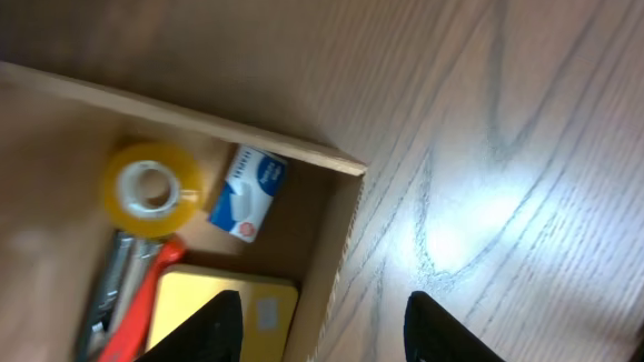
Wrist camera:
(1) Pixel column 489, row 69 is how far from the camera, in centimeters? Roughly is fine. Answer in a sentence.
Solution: The camera is separated from pixel column 489, row 69 by 23 centimeters.
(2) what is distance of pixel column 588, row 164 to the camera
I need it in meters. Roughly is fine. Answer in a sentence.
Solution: The z-distance from the camera to pixel column 588, row 164 is 0.24 meters.
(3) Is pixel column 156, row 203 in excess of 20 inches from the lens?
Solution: Nope
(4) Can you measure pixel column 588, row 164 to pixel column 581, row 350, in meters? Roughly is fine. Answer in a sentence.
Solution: The segment joining pixel column 588, row 164 and pixel column 581, row 350 has a length of 0.14 meters.
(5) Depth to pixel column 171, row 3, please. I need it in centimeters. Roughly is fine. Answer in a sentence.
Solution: The distance from the camera to pixel column 171, row 3 is 21 centimeters.
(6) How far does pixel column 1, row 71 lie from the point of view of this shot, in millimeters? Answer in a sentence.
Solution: In this image, the depth of pixel column 1, row 71 is roughly 120 millimeters.
